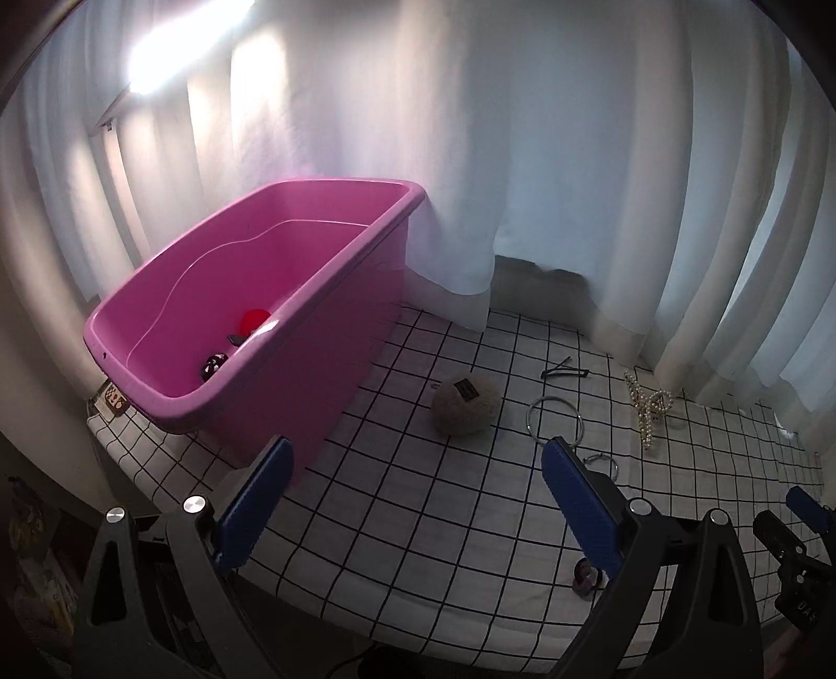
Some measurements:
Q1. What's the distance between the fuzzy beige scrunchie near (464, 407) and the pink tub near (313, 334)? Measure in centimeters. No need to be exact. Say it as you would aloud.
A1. sixteen centimetres

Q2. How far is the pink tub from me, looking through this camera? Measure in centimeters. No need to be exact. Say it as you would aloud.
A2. twenty-three centimetres

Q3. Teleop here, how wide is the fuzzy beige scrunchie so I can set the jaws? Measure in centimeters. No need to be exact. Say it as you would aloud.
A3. seven centimetres

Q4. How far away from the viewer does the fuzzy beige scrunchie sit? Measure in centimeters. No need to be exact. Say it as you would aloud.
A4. thirty-one centimetres

